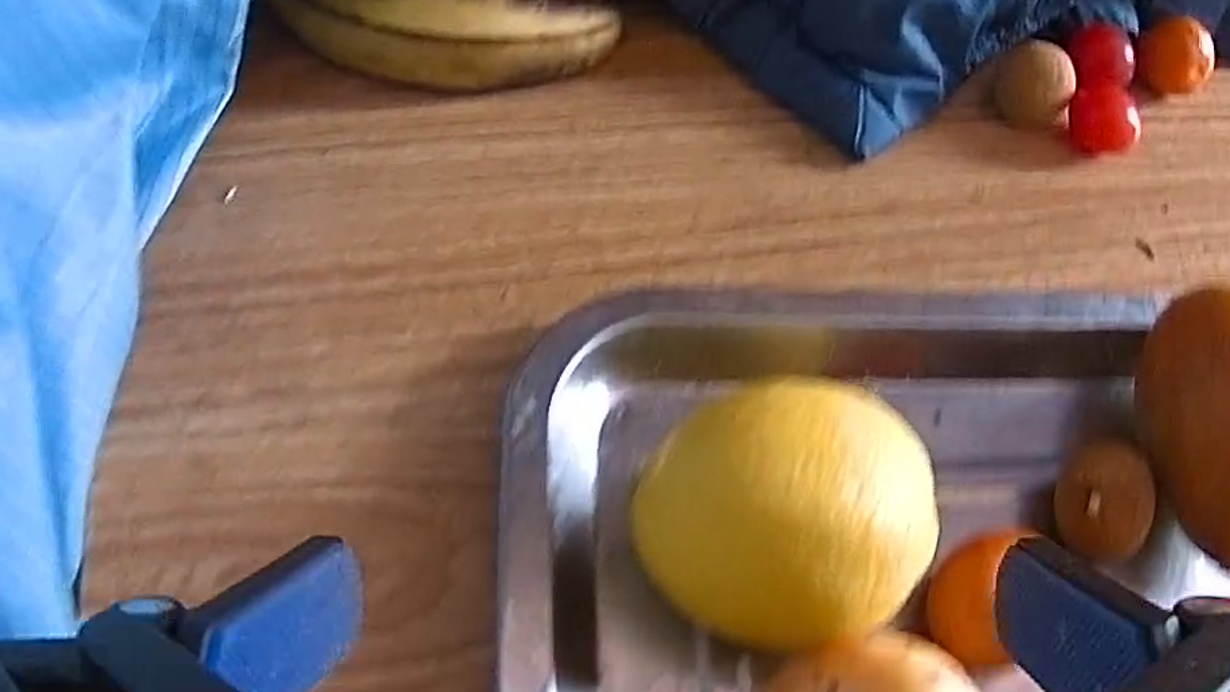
Could a parallel gripper set to 1.7 in close around the lemon located at (784, 511)?
=> no
From this vantage point, how far off is the lemon located at (784, 511)? Answer in a sentence.
=> I'd estimate 7.3 in.
